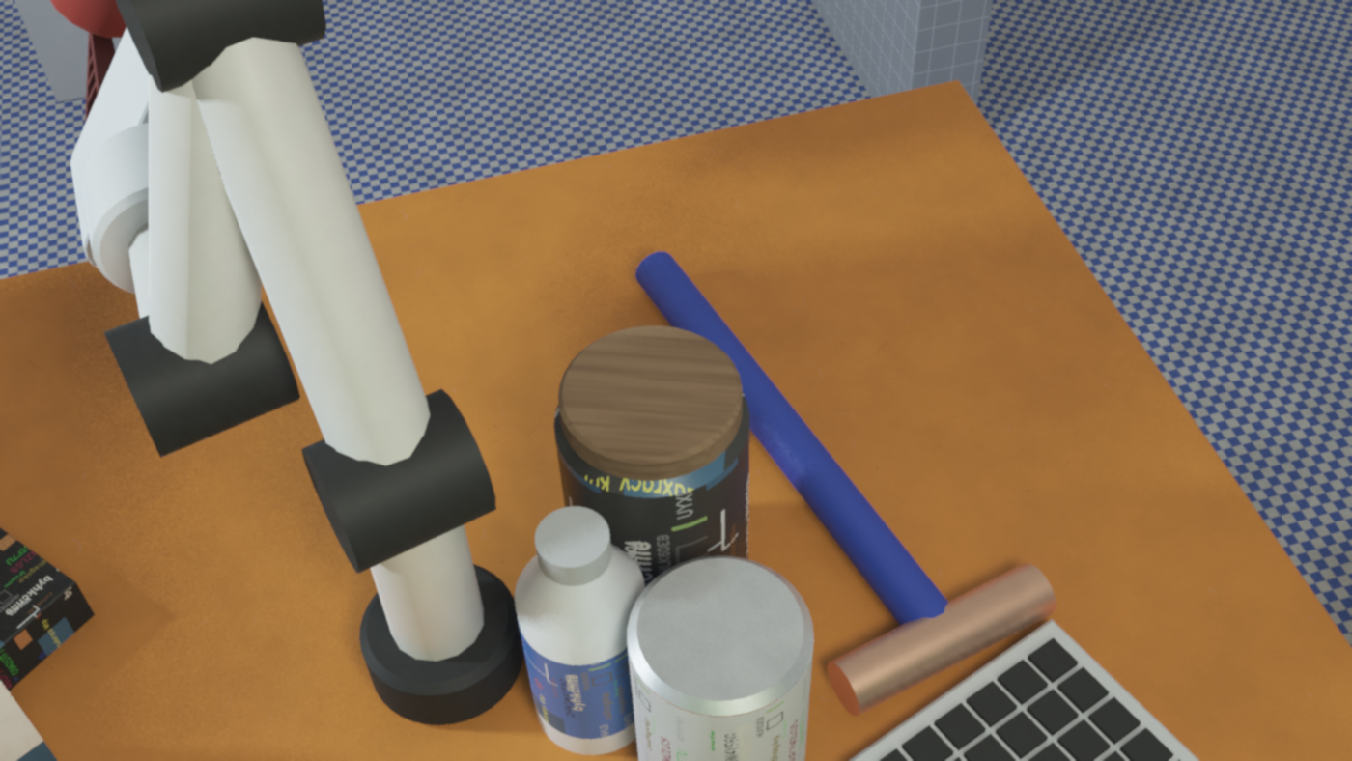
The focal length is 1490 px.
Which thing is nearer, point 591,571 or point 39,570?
point 591,571

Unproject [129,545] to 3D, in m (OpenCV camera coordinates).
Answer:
(-0.279, 0.084, 0.759)

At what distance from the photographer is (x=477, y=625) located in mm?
672

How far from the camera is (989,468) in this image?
2.544ft

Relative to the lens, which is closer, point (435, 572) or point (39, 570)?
point (435, 572)

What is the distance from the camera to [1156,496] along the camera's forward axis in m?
0.760

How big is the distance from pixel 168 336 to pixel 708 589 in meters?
0.235

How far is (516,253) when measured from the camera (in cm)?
89.5

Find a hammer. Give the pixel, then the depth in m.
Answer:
(859,530), 0.721 m

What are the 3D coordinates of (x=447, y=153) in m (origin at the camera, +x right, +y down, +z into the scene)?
(-0.328, -0.327, 2.136)

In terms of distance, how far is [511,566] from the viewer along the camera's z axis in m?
0.743

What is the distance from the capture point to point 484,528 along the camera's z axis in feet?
2.490

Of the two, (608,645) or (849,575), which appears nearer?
(608,645)

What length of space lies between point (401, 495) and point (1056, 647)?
1.019 ft

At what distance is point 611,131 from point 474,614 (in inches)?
61.55

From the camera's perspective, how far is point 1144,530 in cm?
74.6

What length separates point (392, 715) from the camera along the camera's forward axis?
68.9 cm

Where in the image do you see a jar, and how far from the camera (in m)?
(658,445), 0.610 m

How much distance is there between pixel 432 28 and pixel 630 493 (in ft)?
6.110
